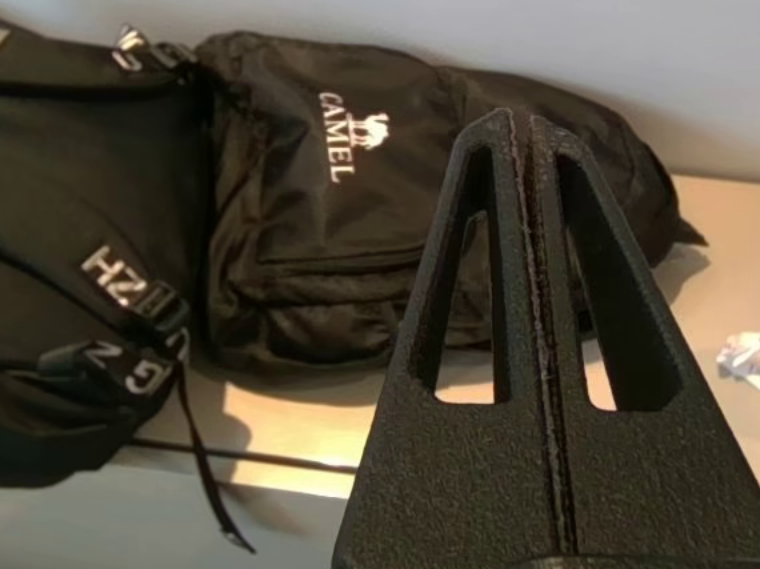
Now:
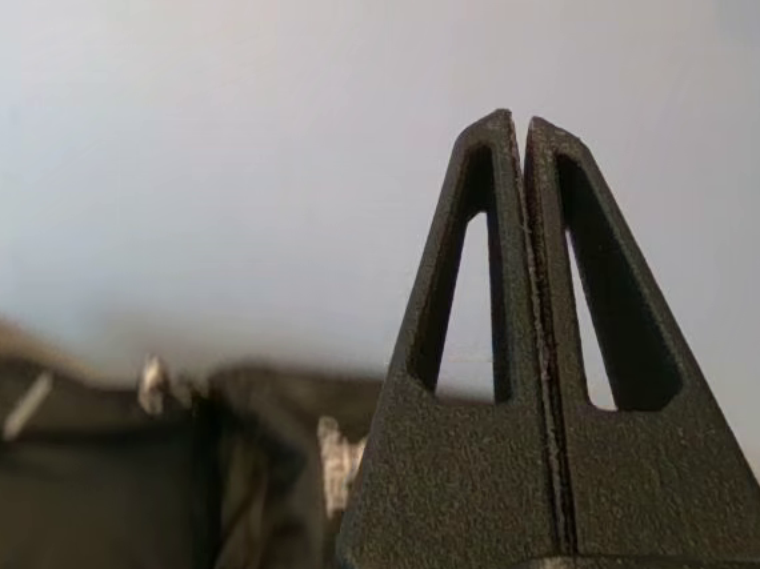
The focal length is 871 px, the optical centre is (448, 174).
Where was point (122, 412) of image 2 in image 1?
[92, 67]
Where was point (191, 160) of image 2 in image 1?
out of view
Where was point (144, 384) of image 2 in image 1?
[120, 46]
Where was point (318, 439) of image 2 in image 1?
[319, 110]
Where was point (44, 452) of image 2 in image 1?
[2, 104]
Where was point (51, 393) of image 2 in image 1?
[6, 42]
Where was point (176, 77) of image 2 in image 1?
out of view
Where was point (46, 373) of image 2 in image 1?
[2, 27]
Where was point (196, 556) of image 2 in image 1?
[186, 225]
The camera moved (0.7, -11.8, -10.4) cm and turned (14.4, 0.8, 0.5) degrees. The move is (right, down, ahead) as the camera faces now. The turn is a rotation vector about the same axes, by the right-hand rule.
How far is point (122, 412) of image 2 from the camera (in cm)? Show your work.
Same point in image 1: (92, 67)
Lens distortion: small
With the camera's turn undone = (92, 67) rotated by (-14.4, -0.8, -0.5) degrees = (77, 290)
Disparity in y = 290 - 412 = -122 px
Pixels from centre = 290 - 174 = 116 px
Depth = (focal length * move down - pixels from centre * move ahead) / disparity = (871 * (-11.8) - 116 * (-10.4)) / (-122) = (-10277.8 - (-1206.4)) / (-122) = -9071.4 / (-122) = 74.4 cm
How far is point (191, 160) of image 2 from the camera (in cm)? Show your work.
Same point in image 1: out of view, so can't triangulate
Depth by eye ~ 75.9 cm
